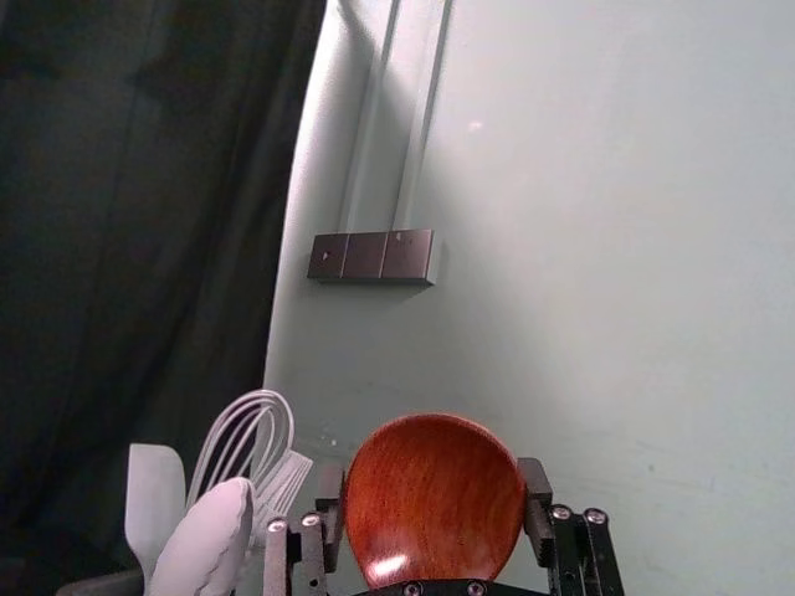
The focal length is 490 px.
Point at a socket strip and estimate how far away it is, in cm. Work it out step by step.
Pixel: (374, 256)
Endpoints: (373, 232), (373, 283)
Apparent size = 283 - 232 = 51 px
Actual size: about 9.2 cm
Depth = focal length * actual size / apparent size = 490 * 9.2 / 51 = 88.4 cm
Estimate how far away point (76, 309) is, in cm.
74.1
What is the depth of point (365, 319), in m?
0.888
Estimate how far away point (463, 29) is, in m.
0.917
